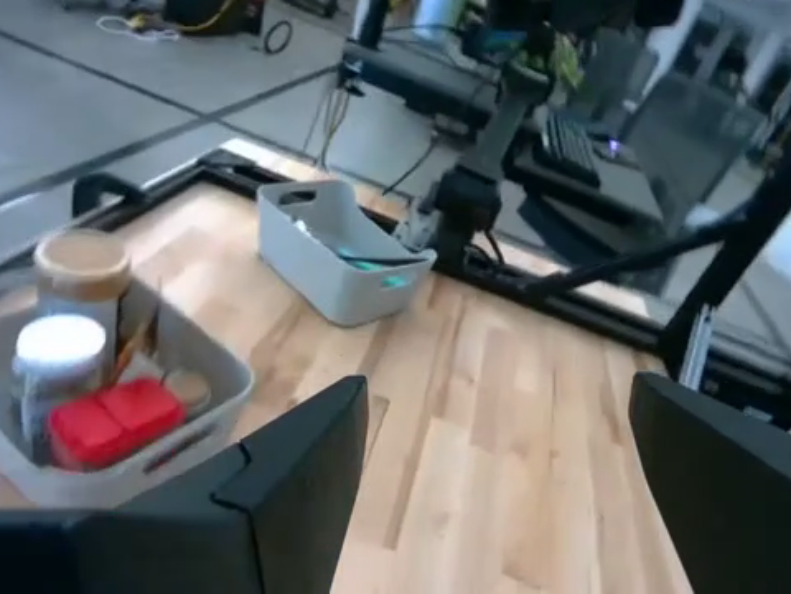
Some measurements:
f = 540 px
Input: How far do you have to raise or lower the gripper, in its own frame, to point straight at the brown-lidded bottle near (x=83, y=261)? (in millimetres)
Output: Go 47 millimetres down.
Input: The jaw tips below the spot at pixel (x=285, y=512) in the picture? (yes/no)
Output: No.
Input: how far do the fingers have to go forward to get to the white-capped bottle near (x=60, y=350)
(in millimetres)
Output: That'd be 193 millimetres.
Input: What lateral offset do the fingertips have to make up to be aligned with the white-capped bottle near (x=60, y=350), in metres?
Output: Probably 0.249 metres to the left.
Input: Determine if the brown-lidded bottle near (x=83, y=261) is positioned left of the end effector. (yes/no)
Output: Yes.
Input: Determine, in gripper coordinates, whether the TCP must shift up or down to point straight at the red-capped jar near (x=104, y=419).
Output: Shift down.
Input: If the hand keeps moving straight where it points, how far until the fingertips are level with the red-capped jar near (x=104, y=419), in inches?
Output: Around 7.0 inches to go.
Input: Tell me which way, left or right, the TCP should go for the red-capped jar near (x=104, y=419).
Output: I'd say left.
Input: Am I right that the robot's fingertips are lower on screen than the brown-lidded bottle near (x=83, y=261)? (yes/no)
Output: Yes.
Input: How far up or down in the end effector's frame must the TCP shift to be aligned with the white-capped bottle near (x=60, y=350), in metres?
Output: You'd move 0.081 metres down.
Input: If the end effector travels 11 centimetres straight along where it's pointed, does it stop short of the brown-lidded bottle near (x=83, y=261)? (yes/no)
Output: Yes.
